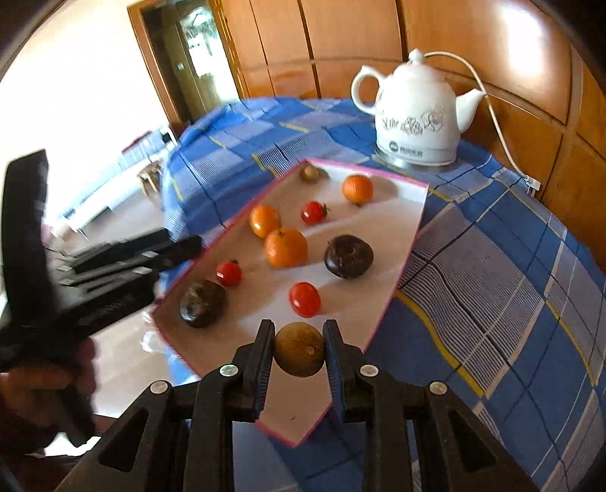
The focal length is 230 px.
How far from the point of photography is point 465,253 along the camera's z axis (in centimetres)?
20.8

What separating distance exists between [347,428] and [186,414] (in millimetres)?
126

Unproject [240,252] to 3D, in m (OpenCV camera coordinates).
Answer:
(-0.067, -0.013, 0.265)

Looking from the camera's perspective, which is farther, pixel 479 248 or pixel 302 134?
pixel 302 134

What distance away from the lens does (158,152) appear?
162.0cm

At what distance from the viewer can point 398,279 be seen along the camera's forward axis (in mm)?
176

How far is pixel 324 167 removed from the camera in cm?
31.9

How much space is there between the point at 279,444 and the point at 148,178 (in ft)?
7.167

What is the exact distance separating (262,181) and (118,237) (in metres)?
1.746

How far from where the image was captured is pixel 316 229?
0.266 m

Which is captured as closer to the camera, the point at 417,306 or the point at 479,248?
the point at 417,306

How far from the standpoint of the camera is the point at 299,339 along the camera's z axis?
0.344 feet

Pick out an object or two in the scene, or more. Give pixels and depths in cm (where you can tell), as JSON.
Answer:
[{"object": "pink-rimmed tray", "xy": [411, 237]}, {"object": "white kettle", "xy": [415, 114], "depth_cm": 24.9}, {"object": "round tan fruit", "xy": [299, 349], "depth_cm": 10.3}]

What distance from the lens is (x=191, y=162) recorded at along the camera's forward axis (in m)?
0.510

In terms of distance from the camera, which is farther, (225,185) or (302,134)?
(302,134)

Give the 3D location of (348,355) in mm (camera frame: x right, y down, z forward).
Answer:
(21, 38, 91)

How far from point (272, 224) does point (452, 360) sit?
225 millimetres

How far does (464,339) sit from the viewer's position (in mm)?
159
